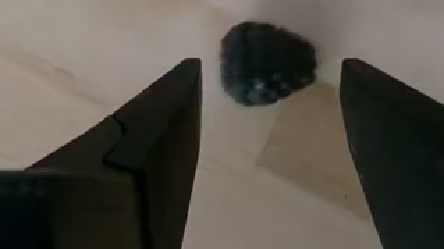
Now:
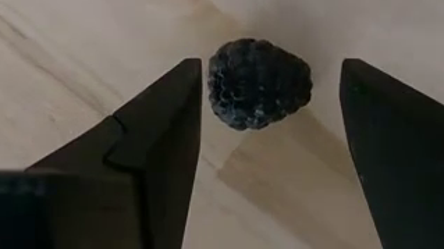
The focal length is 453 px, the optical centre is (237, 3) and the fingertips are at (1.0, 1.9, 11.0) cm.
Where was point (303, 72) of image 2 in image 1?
[307, 52]
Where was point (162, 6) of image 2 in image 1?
[174, 20]
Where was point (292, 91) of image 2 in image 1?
[297, 70]
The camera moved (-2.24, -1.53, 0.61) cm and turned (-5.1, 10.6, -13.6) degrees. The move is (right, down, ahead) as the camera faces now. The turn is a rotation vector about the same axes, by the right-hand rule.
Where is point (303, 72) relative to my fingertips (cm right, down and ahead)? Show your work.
In image 1: (307, 52)
Lens distortion: small
With the camera's turn undone = (307, 52) rotated by (5.1, -10.6, 13.6) degrees = (215, 16)
Disparity in x = 215 - 303 = -88 px
Pixels from centre = 215 - 237 = -22 px
Depth = (focal length * move right - pixels from centre * move ahead) / disparity = (453 * (-2.24) - (-22) * 0.61) / (-88) = (-1014.72 - (-13.42)) / (-88) = -1001.3 / (-88) = 11.4 cm
Right of the camera = (x - centre x) * depth / focal length = (303 - 237) * 11.4 / 453 = 1.7 cm
Down from the camera = (y - centre y) * depth / focal length = (72 - 3) * 11.4 / 453 = 1.7 cm
Offset = (right, down, depth) - fingertips = (1.7, 1.7, 11.4) - (1.0, 1.9, 11.0) = (0.7, -0.2, 0.4) cm
Between the fingers? yes
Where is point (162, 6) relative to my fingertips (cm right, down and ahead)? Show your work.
In image 1: (174, 20)
Lens distortion: small
With the camera's turn undone = (174, 20) rotated by (5.1, -10.6, 13.6) degrees = (88, -47)
Disparity in x = 88 - 162 = -74 px
Pixels from centre = 88 - 237 = -149 px
Depth = (focal length * move right - pixels from centre * move ahead) / disparity = (453 * (-2.24) - (-149) * 0.61) / (-74) = (-1014.72 - (-90.89)) / (-74) = -923.83 / (-74) = 12.5 cm
Right of the camera = (x - centre x) * depth / focal length = (162 - 237) * 12.5 / 453 = -2.1 cm
Down from the camera = (y - centre y) * depth / focal length = (6 - 3) * 12.5 / 453 = 0.1 cm
Offset = (right, down, depth) - fingertips = (-2.1, 0.1, 12.5) - (1.0, 1.9, 11.0) = (-3.1, -1.8, 1.5) cm
Between the fingers? no
